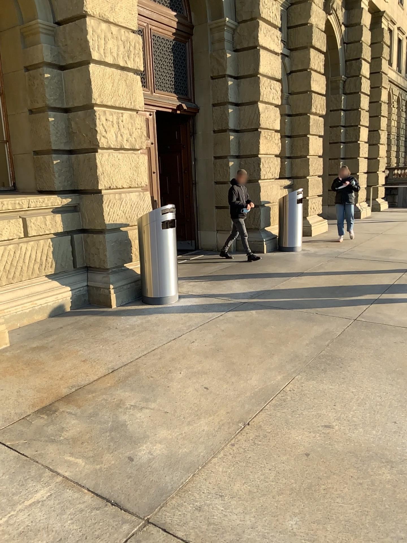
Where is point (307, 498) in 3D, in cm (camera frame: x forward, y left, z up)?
(234, -54, -121)

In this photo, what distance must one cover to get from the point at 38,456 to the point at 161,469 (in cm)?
77

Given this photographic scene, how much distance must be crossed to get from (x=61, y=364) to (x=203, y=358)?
1.29 meters

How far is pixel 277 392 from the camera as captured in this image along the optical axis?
3.42m

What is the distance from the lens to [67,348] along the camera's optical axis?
179 inches

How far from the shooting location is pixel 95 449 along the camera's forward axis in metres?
2.79

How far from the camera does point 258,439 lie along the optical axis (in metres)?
2.84

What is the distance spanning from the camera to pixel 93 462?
2.66m

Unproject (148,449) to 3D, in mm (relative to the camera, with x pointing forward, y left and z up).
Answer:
(2779, 335, -1137)

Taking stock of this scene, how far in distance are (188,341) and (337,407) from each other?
1.77 m

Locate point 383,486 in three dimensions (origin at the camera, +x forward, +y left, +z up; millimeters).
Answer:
(2402, -967, -1175)

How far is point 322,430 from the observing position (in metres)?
2.91

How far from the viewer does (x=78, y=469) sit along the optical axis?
2.61 metres

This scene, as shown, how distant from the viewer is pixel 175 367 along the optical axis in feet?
12.9

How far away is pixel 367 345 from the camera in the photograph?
4168 millimetres

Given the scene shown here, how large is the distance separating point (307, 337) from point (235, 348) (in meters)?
0.75

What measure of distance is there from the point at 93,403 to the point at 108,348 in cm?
113

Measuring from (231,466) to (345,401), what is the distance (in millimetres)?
1099
